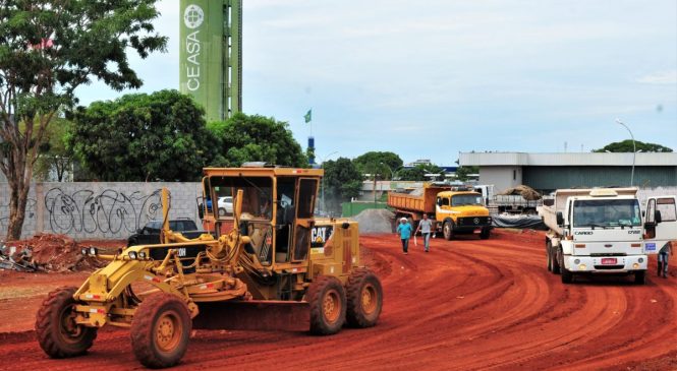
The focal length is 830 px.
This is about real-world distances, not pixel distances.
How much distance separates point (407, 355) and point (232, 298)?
9.20ft

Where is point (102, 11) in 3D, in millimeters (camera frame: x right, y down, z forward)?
(-8167, -6019, 28734)

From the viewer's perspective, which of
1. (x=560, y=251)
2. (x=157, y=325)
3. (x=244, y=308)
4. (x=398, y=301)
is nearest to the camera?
(x=157, y=325)

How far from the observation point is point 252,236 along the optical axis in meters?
13.3

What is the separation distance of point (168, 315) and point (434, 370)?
3660 millimetres

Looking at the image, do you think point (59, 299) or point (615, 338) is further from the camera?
point (615, 338)

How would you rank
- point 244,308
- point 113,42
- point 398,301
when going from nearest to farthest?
point 244,308 → point 398,301 → point 113,42

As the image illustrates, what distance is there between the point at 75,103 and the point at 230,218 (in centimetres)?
1801

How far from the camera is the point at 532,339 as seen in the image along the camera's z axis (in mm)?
13930

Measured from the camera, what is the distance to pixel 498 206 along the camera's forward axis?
2172 inches

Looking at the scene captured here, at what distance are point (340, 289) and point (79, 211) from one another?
25.8m

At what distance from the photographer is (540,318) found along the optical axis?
16609 mm

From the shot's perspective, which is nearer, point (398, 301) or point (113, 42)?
point (398, 301)

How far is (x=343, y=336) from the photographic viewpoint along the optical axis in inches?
552

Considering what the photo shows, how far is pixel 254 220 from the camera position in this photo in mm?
13305

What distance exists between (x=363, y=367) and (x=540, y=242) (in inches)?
1234

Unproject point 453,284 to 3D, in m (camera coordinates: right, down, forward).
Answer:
(3.28, 2.82, 23.72)

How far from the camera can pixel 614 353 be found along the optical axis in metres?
12.8

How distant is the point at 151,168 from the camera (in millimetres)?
46875

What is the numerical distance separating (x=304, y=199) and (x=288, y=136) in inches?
1953

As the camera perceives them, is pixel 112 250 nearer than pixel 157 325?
No

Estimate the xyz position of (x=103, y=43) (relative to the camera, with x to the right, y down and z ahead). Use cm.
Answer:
(-803, -487, 2839)

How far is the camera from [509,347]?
1318 centimetres
